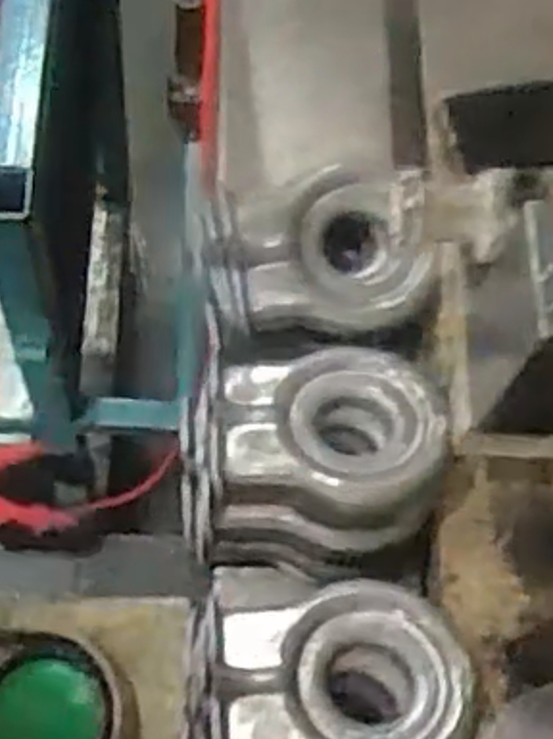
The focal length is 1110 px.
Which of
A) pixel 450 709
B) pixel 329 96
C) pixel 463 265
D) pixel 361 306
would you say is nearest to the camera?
pixel 450 709

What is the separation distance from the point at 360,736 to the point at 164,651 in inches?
5.15

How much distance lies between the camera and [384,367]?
603 millimetres

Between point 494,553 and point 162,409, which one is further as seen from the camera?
point 162,409

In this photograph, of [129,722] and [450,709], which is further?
[129,722]

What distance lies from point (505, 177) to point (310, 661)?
0.798 feet

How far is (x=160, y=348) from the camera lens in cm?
194.5

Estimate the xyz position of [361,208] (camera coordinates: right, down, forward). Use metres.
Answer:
(0.048, -0.090, 0.626)

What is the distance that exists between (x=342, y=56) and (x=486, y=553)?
0.353m

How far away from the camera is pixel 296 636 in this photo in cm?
54.1

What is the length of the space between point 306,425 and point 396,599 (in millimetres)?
99

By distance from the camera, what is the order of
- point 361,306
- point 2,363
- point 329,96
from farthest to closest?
point 2,363 → point 329,96 → point 361,306

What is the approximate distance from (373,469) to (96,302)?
3.833ft

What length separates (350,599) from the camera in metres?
0.545

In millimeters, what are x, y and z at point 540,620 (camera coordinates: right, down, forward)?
(133, 127, 585)

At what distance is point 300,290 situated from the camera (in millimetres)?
609

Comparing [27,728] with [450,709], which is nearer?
[450,709]

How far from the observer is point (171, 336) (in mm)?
1938

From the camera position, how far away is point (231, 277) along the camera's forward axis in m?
0.607

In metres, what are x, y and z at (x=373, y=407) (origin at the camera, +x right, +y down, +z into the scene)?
(0.051, 0.020, 0.600)

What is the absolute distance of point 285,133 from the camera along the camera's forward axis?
0.745 metres

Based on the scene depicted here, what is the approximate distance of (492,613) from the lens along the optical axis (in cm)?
57.4

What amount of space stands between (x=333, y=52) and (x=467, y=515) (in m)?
0.338
